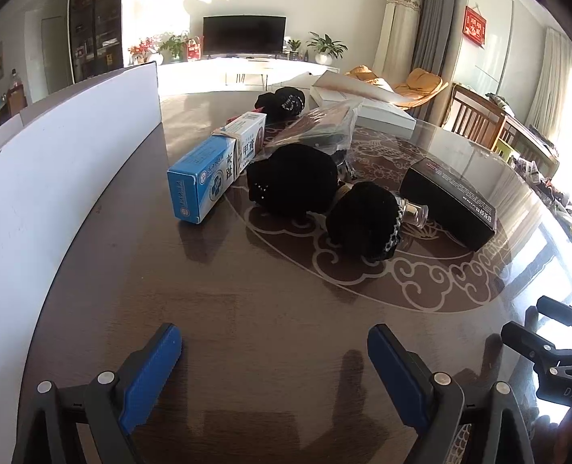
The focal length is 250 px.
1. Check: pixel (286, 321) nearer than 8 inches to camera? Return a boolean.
True
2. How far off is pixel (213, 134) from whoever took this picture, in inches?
I'd say 7.6 inches.
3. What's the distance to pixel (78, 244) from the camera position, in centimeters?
The camera is 14.9 centimeters from pixel (78, 244).
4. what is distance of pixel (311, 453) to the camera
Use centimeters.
Its depth is about 8.0 centimeters.
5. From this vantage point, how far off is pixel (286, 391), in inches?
That's 4.1 inches.
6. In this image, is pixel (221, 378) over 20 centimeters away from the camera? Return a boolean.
False
